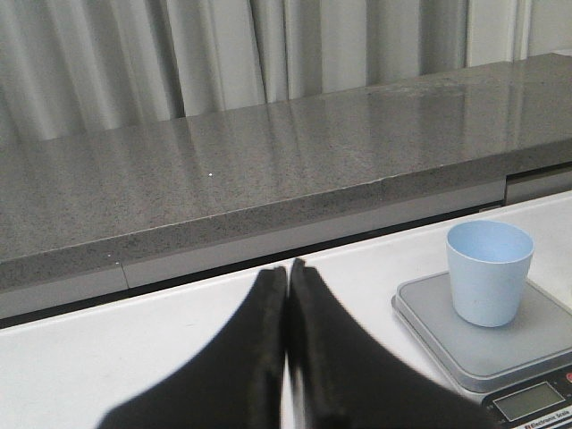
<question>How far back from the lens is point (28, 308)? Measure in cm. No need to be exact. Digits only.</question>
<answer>58</answer>
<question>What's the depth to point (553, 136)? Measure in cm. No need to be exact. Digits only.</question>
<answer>70</answer>
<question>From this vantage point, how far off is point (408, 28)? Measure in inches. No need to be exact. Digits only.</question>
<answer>48</answer>
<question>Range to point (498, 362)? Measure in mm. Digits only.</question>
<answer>391</answer>
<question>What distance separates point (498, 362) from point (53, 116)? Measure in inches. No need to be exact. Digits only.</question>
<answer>41</answer>
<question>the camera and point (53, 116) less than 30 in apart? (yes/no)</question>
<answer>no</answer>
